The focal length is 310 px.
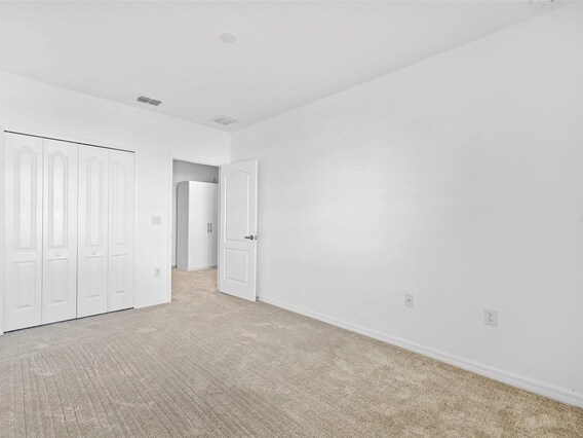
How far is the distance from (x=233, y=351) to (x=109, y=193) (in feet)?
8.77

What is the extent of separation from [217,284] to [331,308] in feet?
8.46

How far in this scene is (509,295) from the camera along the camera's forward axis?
8.07 ft

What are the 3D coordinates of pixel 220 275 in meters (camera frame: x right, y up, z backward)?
(-1.22, -0.95, -5.30)

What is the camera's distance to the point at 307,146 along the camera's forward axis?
4.11 m

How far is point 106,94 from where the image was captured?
378 cm

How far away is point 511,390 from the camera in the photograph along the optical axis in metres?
2.36

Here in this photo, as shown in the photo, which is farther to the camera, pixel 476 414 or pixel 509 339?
pixel 509 339

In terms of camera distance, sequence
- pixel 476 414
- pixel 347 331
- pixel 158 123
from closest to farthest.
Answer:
pixel 476 414, pixel 347 331, pixel 158 123

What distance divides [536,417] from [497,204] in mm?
1486

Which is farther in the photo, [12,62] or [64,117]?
[64,117]

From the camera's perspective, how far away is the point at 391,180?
3.22m

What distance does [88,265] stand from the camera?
12.8 ft

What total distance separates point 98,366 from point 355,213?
2838 mm

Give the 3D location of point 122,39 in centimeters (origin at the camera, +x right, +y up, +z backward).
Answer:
(-144, 152, -264)

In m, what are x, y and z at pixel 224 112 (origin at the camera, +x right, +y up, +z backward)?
(-0.95, 1.50, -4.41)

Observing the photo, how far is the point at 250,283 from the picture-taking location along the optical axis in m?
4.76

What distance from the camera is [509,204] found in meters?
2.46

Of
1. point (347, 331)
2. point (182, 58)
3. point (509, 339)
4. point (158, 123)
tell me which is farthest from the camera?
point (158, 123)

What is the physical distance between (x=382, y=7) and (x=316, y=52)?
0.75 m

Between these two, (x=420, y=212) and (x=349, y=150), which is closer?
(x=420, y=212)

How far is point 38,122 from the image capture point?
11.5ft

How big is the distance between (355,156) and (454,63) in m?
1.24
